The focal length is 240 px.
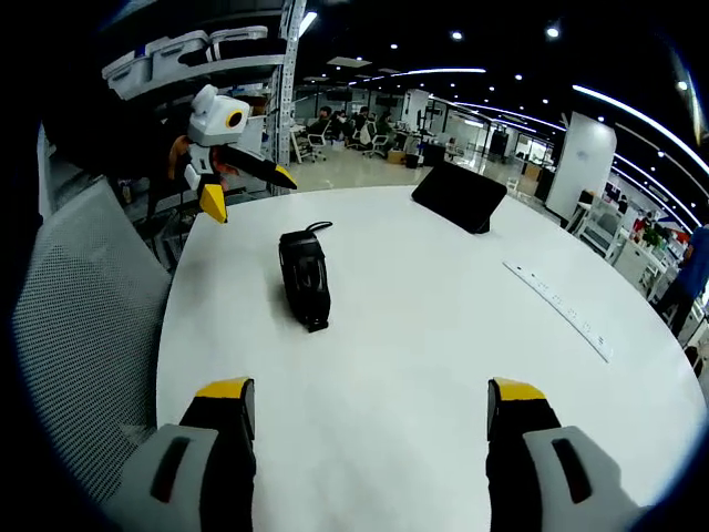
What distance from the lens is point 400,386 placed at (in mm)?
209

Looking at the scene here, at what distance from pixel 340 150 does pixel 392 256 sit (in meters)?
5.284

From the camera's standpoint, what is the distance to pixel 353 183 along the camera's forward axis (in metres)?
3.057

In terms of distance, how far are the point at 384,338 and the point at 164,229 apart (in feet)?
4.844

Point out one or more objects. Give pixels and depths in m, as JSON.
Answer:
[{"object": "tape measure", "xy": [305, 278], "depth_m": 0.236}]

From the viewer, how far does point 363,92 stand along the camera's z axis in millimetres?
4891

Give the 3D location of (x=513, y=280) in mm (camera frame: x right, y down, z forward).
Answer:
(270, 15, 365)

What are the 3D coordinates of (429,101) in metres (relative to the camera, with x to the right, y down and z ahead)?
(1.745, -4.585, 4.901)

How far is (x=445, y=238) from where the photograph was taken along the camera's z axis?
0.458m

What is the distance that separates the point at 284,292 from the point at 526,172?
651.5 centimetres

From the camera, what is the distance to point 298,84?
4.439 meters

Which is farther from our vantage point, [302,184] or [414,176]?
[414,176]

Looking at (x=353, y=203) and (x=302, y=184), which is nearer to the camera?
(x=353, y=203)

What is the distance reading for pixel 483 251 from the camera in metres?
0.435

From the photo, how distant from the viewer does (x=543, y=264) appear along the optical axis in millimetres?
425

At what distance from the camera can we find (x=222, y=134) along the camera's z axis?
0.749 feet

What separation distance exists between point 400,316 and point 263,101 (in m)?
1.272
